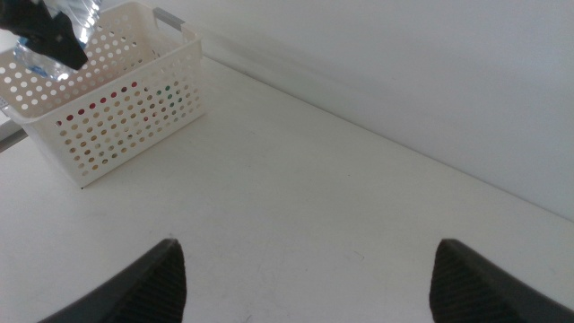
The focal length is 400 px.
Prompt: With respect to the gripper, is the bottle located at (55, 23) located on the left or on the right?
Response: Left.

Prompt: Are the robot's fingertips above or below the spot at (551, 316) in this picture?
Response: Above.

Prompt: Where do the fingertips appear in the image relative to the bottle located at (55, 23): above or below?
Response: Below.

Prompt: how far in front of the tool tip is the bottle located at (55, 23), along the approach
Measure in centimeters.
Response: Roughly 36.0 centimeters.

